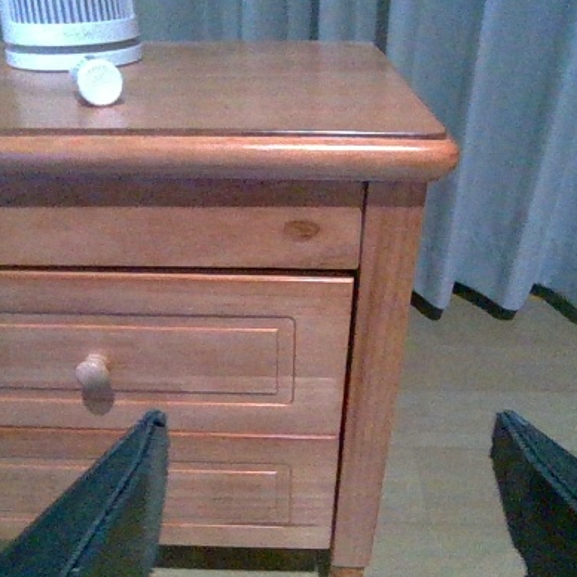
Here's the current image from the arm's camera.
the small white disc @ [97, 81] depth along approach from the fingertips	389 millimeters.
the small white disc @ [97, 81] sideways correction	145 millimeters left.
